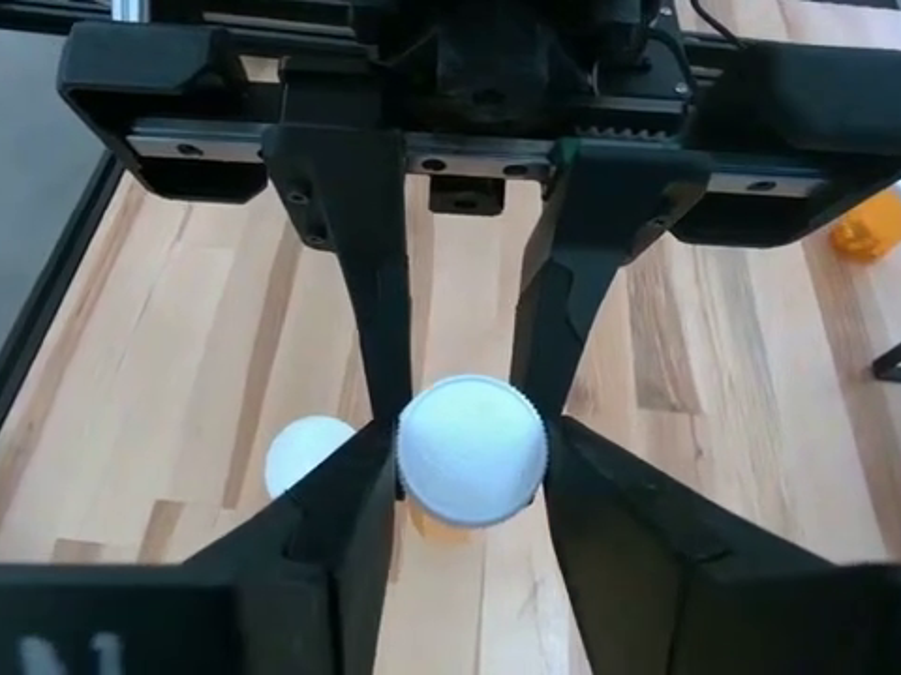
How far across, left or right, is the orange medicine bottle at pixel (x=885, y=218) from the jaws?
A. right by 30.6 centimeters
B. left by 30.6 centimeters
A
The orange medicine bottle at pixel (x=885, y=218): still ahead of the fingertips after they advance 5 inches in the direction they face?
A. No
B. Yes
B
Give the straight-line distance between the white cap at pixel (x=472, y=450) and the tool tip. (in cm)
0.6 centimeters.
